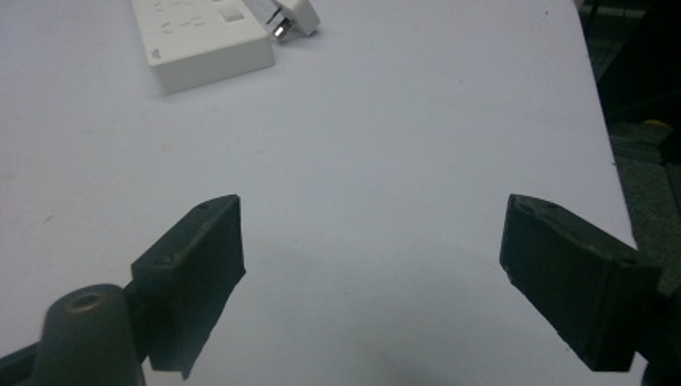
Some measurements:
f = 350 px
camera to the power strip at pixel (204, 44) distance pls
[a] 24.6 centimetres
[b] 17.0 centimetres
a

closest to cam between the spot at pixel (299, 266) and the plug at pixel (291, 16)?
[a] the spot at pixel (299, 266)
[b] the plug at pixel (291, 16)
a

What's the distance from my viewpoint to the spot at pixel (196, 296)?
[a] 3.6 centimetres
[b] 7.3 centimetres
b

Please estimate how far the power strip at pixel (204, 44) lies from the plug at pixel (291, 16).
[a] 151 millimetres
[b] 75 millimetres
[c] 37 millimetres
b

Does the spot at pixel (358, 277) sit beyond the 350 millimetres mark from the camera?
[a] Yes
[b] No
b

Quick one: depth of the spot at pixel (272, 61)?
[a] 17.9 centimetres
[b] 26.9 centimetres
b

